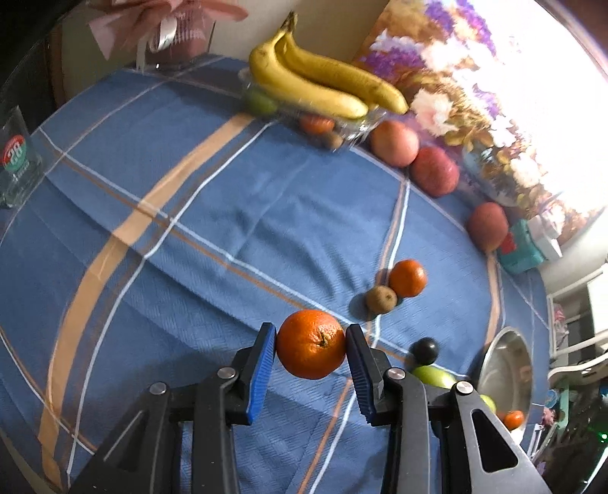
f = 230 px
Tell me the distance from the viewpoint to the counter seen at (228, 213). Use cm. 19.1
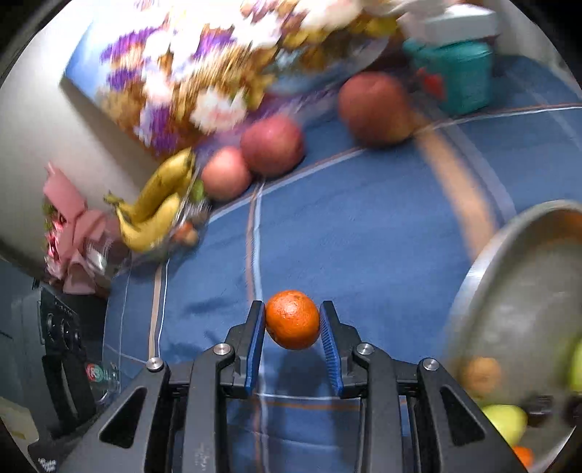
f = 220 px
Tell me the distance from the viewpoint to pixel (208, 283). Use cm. 26.1
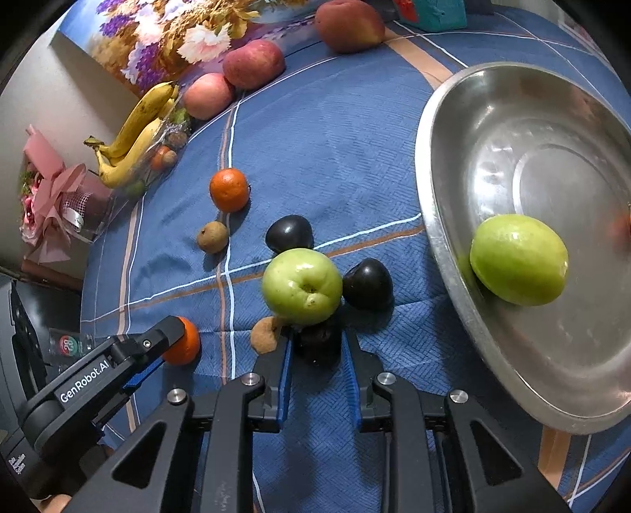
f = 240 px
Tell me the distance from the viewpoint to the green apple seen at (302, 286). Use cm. 9.9
